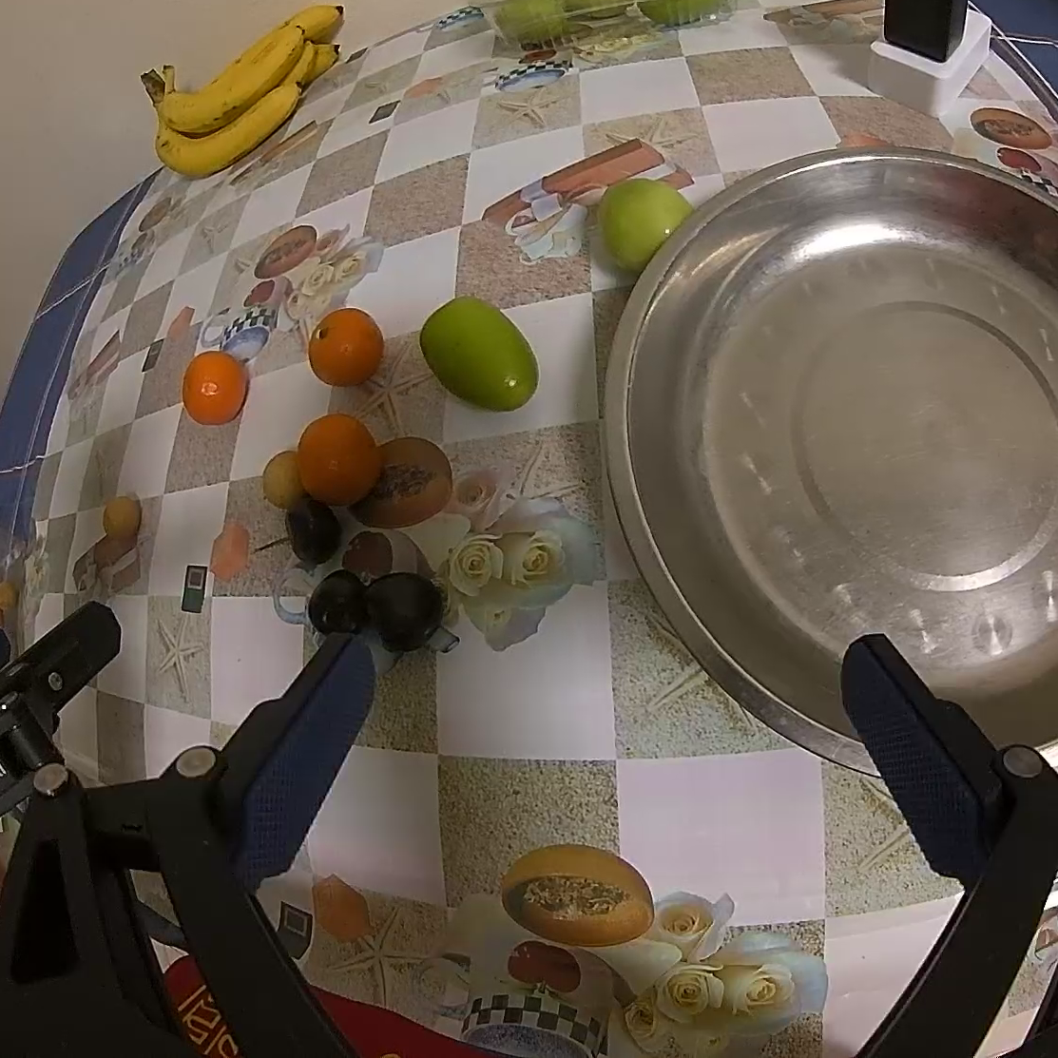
Query: Range to the steel bowl?
Result: The steel bowl sits about 7.6 inches away.
Query: What is the direct line distance between the orange near (345, 347) and the green fruit near (476, 352)?
Result: Somewhere around 2.9 inches.
Query: Planning a pinch grasp on the green fruit near (476, 352): how wide is it?
Result: Approximately 1.4 inches.
Query: Which is closest to the camera between the orange near (345, 347) and the dark round fruit near (403, 605)?
Result: Should be the dark round fruit.
Query: I need the actual distance from the dark round fruit near (403, 605) to the steel bowl near (899, 399), not the on-screen one.
Result: Close to 7.5 inches.
